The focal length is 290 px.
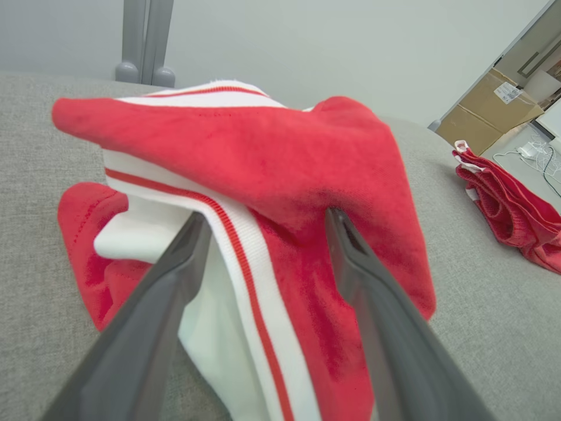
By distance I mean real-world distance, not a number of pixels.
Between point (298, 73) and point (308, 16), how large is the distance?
0.124 metres

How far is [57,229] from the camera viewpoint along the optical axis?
14.4cm

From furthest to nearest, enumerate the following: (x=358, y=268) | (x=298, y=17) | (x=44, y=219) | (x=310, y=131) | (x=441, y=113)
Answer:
(x=441, y=113)
(x=298, y=17)
(x=44, y=219)
(x=310, y=131)
(x=358, y=268)

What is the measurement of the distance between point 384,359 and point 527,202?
37.5cm

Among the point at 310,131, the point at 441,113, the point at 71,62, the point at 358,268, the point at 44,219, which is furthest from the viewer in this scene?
the point at 441,113

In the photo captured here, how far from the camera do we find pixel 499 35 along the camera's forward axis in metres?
0.810

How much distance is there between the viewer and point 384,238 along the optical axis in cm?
10.9

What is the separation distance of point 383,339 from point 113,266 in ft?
0.379

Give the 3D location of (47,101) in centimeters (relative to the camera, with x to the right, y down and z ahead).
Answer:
(-18.1, -8.5, 20.0)

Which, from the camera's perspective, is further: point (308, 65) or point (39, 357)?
point (308, 65)

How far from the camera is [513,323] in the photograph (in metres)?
0.275

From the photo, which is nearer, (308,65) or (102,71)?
(102,71)

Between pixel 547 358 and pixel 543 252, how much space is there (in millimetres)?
141

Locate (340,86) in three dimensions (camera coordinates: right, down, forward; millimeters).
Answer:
(156, -326, 746)

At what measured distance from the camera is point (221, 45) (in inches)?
21.05

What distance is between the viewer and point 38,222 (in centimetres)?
14.2

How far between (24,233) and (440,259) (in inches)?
12.54

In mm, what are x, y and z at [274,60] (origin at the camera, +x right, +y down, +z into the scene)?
(-14, -328, 607)

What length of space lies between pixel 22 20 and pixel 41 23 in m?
0.026

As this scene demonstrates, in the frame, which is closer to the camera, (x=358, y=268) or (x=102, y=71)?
(x=358, y=268)

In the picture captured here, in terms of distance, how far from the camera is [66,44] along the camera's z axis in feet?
1.389

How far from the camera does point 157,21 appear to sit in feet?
1.504

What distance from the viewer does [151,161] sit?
89mm
